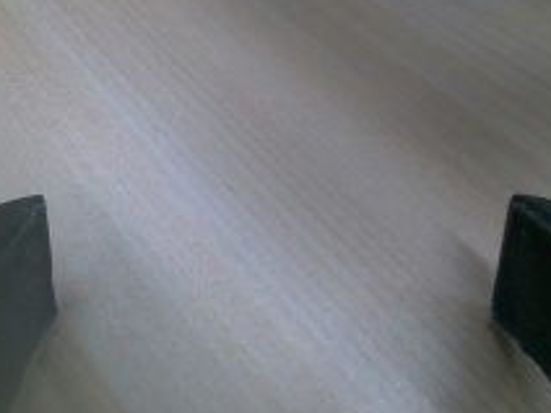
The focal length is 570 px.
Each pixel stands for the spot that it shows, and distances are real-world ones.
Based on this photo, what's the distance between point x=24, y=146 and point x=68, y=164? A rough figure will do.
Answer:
About 1cm
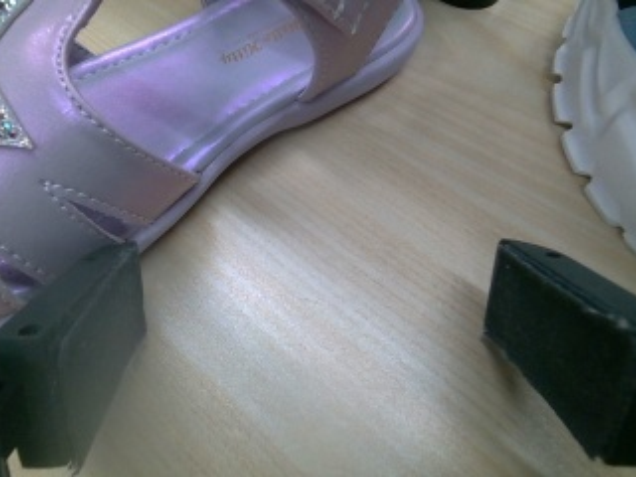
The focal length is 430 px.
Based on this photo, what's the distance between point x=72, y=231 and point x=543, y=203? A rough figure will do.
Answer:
About 12cm
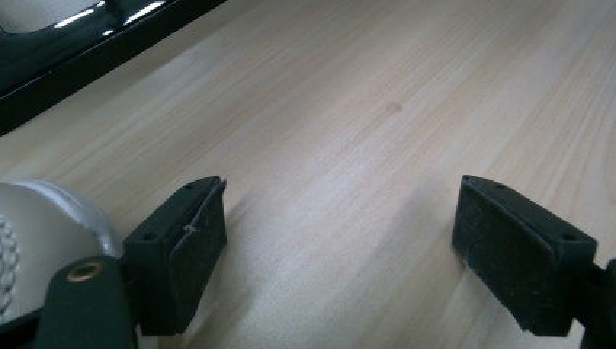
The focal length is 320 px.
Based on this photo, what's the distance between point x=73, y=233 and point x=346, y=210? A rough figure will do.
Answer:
About 8cm
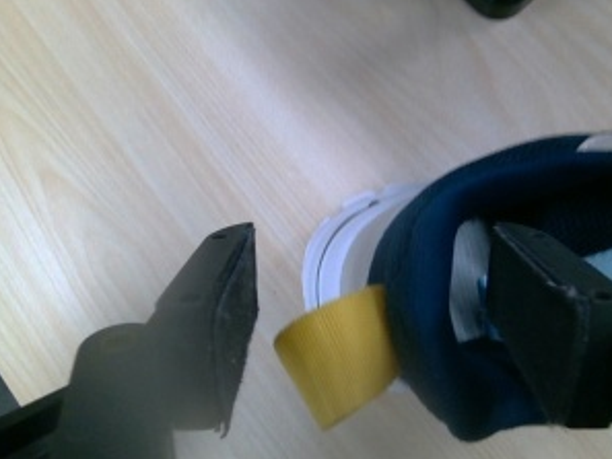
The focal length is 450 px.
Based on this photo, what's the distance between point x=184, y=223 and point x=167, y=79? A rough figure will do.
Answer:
About 7cm
